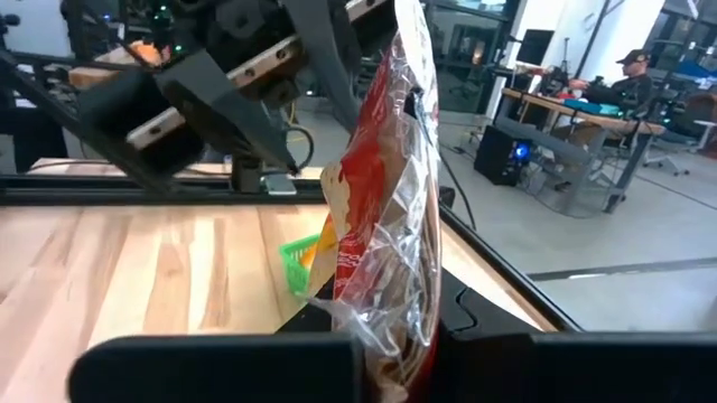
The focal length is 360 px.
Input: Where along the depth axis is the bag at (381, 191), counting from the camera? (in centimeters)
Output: 7.3 centimeters
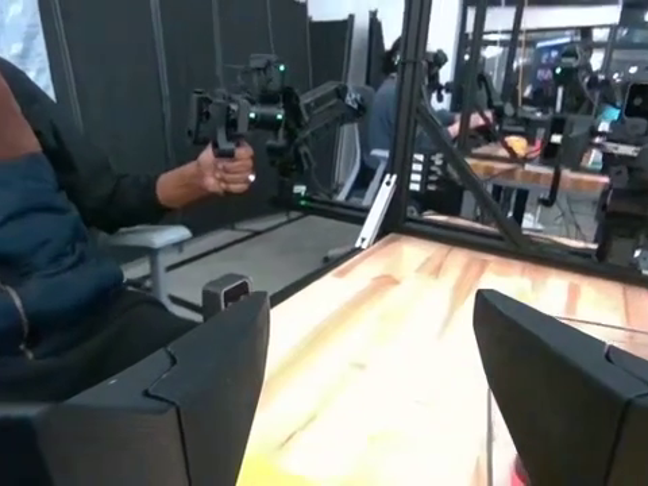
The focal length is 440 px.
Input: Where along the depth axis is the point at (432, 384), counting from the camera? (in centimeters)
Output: 39.9 centimeters
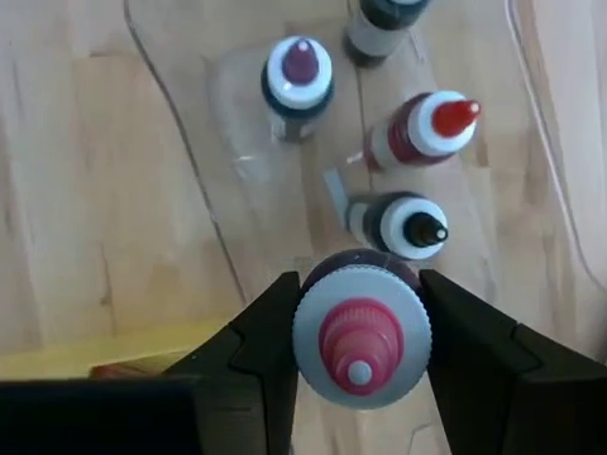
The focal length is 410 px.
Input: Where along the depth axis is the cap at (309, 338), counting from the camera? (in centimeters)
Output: 8.3 centimeters
